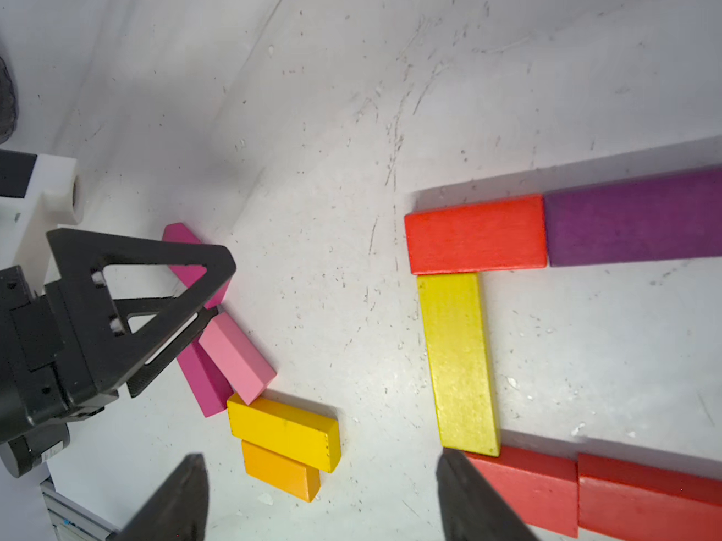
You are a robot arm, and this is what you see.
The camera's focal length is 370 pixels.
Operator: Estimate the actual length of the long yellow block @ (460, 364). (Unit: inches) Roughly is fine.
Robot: 3
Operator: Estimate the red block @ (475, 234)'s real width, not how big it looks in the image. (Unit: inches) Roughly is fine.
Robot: 1
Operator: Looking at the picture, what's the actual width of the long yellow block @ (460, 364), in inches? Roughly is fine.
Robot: 1
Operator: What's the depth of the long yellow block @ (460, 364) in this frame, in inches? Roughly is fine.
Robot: 7
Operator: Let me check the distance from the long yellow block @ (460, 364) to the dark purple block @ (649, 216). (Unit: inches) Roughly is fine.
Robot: 4
